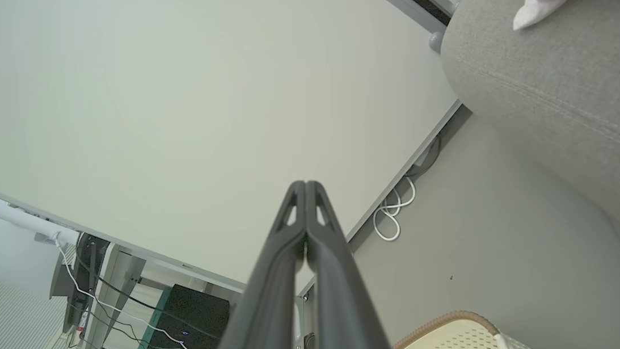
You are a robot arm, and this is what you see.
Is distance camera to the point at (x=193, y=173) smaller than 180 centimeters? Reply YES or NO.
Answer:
YES
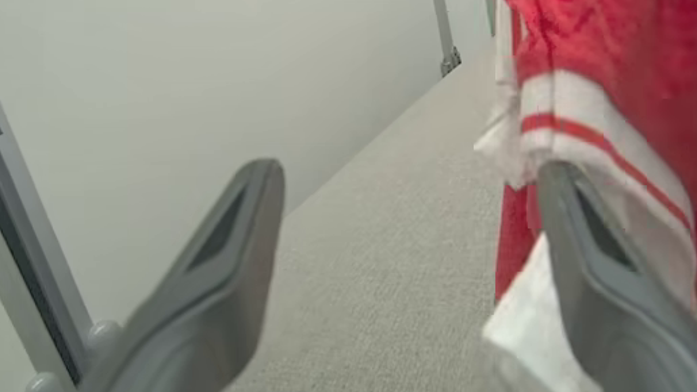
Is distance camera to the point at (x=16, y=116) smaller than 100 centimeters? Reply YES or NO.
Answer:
YES
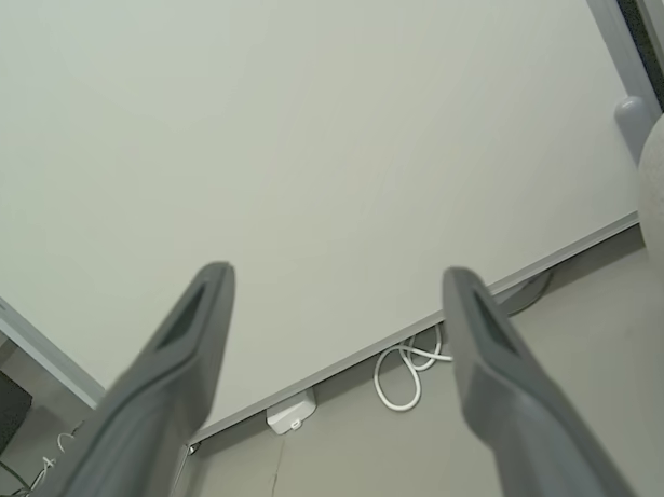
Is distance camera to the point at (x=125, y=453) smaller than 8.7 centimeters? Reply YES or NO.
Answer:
YES
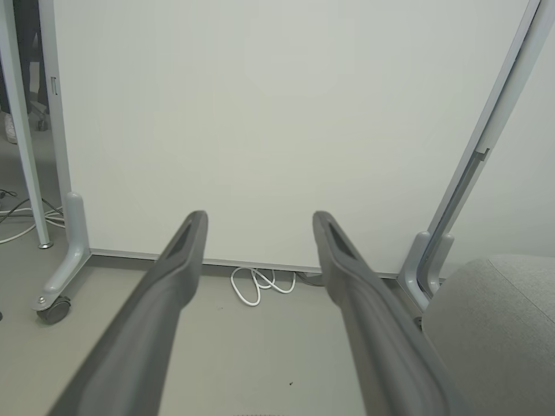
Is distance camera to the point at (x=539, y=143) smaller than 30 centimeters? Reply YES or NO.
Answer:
NO
